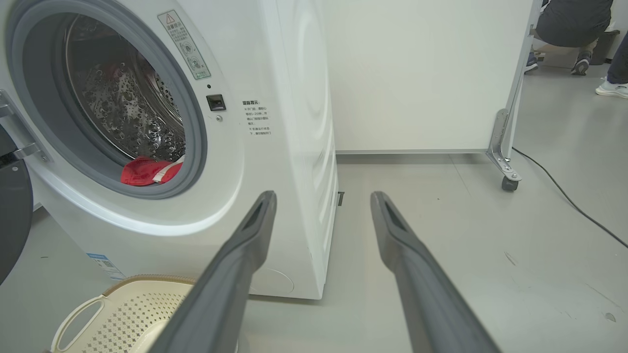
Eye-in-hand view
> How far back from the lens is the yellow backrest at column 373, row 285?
There isn't a yellow backrest in this view.
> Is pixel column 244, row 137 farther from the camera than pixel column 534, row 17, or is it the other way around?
Of pixel column 244, row 137 and pixel column 534, row 17, the one sitting further away is pixel column 534, row 17.
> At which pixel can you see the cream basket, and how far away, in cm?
column 122, row 304, 47.0 cm
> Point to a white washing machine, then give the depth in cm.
column 289, row 147, 30.8 cm
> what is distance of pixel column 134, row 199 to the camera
The estimated depth of pixel column 134, row 199 from the camera is 43.7 cm.
